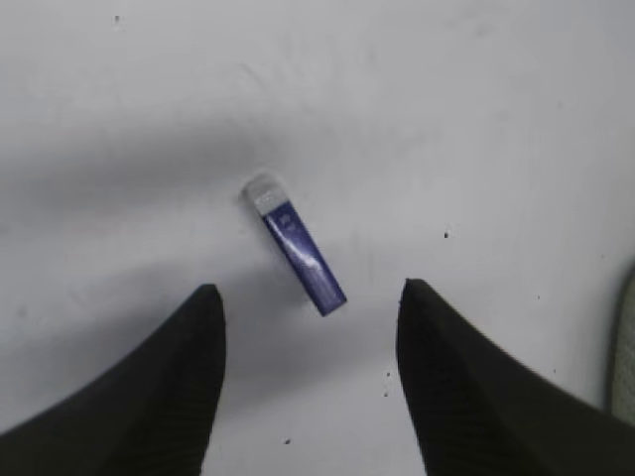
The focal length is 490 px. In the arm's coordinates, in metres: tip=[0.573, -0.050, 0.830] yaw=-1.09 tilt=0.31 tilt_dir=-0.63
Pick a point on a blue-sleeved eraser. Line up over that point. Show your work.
Blue-sleeved eraser: pixel (295, 246)
Going straight down, the gripper lands at: (267, 245)
Offset right in the picture ≈ 0.006 m
Offset up in the picture ≈ 0.003 m
Picture right, in the arm's axes = (cos(yaw), sin(yaw)) = (cos(-1.09), sin(-1.09)) = (0.462, -0.887)
Picture up, in the arm's axes = (-sin(yaw), cos(yaw)) = (0.887, 0.462)
Move = offset right · picture right + offset up · picture up = 0.006 · (0.462, -0.887) + 0.003 · (0.887, 0.462) = (0.005, -0.004) m
Target = tip + move = (0.573, -0.050) + (0.005, -0.004) = (0.578, -0.054) m
Length of the move = √(0.005² + (-0.004)²) = 0.006 m
Lined up before the move (within 0.02 m)? 0.006 < 0.02, so yes
